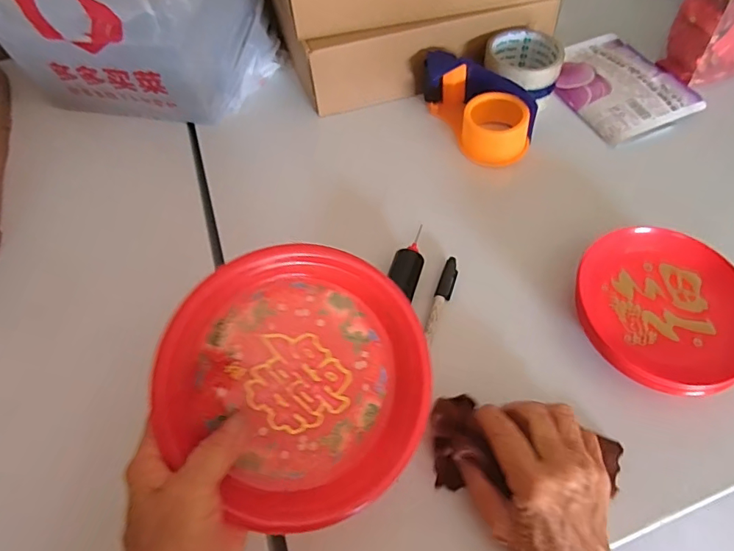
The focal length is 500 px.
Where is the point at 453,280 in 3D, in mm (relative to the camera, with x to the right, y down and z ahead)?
(81, 5, 455)

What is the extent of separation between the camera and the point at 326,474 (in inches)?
12.53

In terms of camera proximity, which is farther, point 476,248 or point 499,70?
point 499,70

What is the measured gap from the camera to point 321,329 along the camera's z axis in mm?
334

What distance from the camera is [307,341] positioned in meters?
0.33

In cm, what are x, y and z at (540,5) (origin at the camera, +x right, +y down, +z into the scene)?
(20.7, -32.2, 57.5)

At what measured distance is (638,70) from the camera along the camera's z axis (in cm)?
59.2

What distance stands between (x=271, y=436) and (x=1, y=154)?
18.73 inches

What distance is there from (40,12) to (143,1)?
0.321ft

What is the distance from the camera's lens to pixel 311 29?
53.7 centimetres

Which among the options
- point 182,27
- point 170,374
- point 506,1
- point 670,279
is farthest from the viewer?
point 506,1

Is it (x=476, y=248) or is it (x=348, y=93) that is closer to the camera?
(x=476, y=248)

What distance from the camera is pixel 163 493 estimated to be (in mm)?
257

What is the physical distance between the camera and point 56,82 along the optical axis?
1.888 ft

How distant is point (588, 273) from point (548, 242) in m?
0.08

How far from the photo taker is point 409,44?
569 mm

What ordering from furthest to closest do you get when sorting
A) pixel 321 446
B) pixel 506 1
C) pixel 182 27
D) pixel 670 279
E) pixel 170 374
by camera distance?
pixel 506 1
pixel 182 27
pixel 670 279
pixel 321 446
pixel 170 374

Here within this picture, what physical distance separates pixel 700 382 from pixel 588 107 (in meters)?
0.34

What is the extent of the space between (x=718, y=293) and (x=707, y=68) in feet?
1.08

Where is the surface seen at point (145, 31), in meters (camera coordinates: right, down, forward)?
(-0.207, -0.230, 0.483)

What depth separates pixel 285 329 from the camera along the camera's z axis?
0.33m

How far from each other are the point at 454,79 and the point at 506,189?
145 mm

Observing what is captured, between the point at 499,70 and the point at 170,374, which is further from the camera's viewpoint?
the point at 499,70
